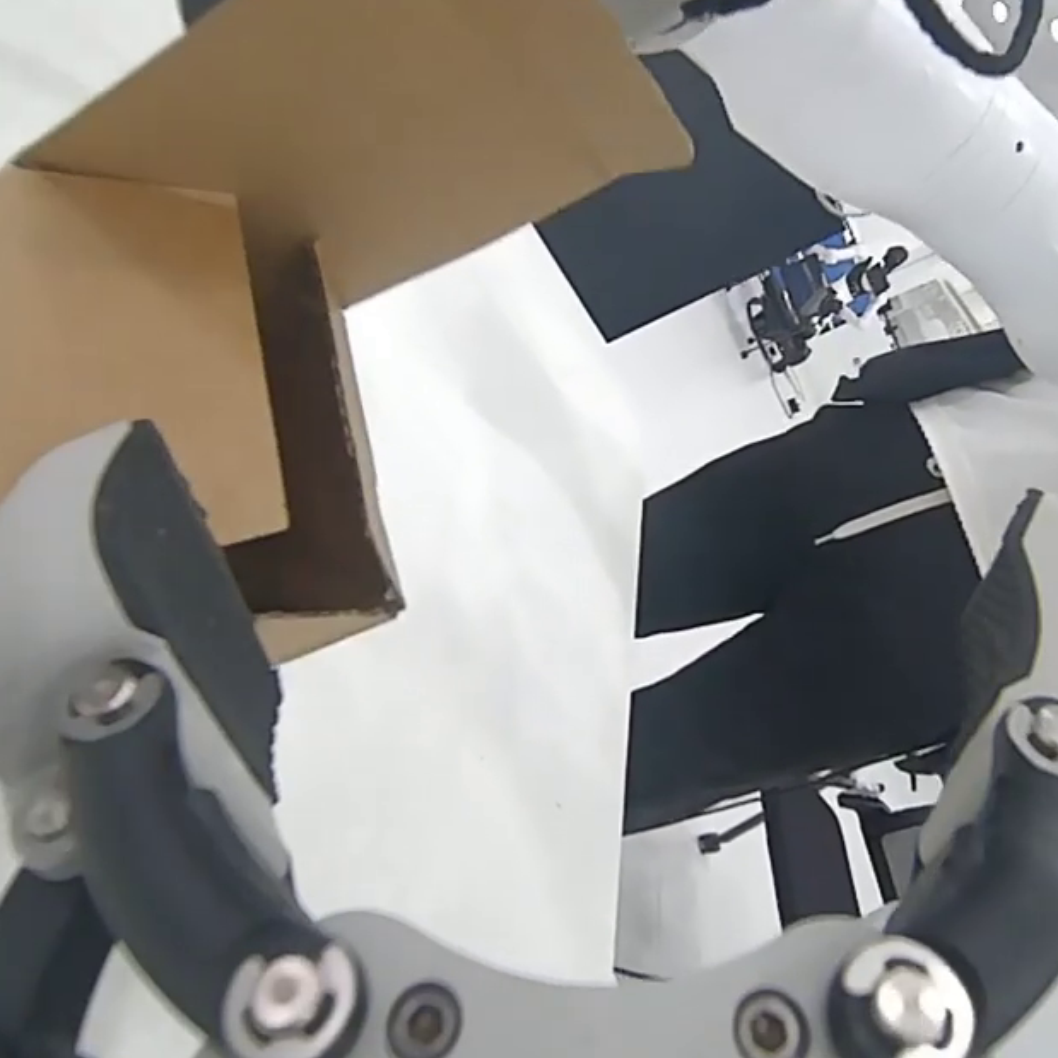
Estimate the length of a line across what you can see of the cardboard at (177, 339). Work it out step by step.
True size ~ 10.4 cm
Edges: (32, 149), (387, 614)
Size in pixels = sqrt((387 - 32)**2 + (614 - 149)**2) = 585 px
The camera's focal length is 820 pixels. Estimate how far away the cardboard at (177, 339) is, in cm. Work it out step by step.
Distance = focal length * true size / size in pixels = 820 * 10.4 / 585 = 14.6 cm
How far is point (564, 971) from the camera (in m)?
0.309
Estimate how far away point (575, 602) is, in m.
0.445
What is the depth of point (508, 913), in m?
0.295
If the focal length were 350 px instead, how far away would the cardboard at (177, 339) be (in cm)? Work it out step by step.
Distance = focal length * true size / size in pixels = 350 * 10.4 / 585 = 6.2 cm
